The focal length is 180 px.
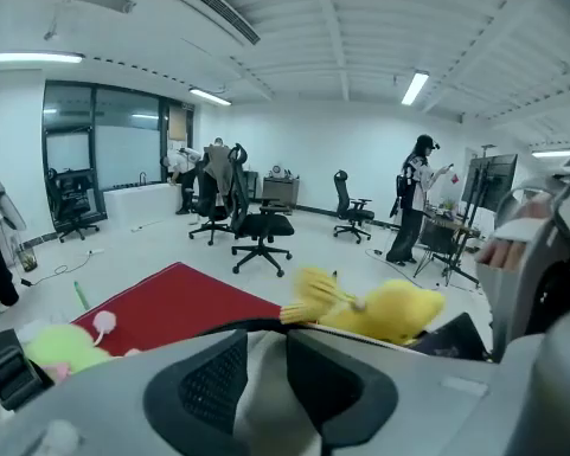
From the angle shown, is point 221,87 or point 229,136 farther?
point 229,136

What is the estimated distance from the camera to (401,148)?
3.403 meters

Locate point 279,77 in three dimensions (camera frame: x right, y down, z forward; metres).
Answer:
(-0.043, -3.141, 3.174)

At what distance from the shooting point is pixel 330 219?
12.975ft

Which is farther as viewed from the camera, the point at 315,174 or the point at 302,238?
the point at 315,174

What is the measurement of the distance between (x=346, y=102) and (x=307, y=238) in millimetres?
3264

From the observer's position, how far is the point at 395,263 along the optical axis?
7.297ft

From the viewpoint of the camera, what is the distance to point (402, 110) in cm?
321.2

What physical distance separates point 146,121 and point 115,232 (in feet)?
8.589

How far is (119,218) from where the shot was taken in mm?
2205

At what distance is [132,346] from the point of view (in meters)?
0.133

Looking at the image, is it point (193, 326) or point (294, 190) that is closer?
point (193, 326)

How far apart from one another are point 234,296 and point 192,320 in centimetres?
7.3

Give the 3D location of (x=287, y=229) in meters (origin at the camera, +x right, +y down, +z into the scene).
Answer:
(0.022, 0.010, 1.607)

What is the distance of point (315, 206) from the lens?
4377 mm

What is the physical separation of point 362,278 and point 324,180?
2859 millimetres

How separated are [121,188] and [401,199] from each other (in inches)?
186.20

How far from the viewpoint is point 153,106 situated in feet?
9.726

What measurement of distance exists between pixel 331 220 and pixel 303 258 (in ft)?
6.481

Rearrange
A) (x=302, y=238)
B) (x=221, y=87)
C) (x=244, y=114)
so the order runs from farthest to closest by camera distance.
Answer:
(x=244, y=114) → (x=221, y=87) → (x=302, y=238)

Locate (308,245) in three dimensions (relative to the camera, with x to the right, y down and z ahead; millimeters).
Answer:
(330, 244, 2476)

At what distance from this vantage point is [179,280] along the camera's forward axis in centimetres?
26.6

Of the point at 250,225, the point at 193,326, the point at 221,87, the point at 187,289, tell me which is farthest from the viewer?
the point at 221,87
